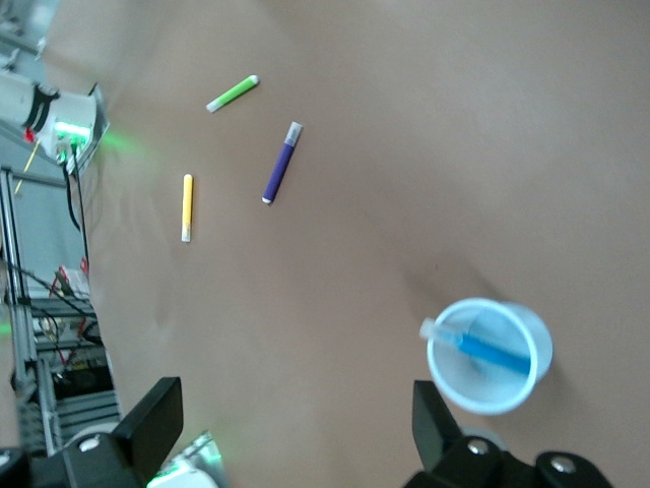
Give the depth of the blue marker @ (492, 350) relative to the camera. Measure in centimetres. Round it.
Depth: 35 centimetres.
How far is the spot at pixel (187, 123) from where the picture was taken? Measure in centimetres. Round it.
Looks like 81 centimetres.
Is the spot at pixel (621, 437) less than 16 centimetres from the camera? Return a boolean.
false
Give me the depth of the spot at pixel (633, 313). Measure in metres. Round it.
The spot at pixel (633, 313) sits about 0.34 metres away.
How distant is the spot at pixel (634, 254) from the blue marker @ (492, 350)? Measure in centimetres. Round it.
About 15 centimetres apart.
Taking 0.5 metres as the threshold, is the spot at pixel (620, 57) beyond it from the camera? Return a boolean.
false
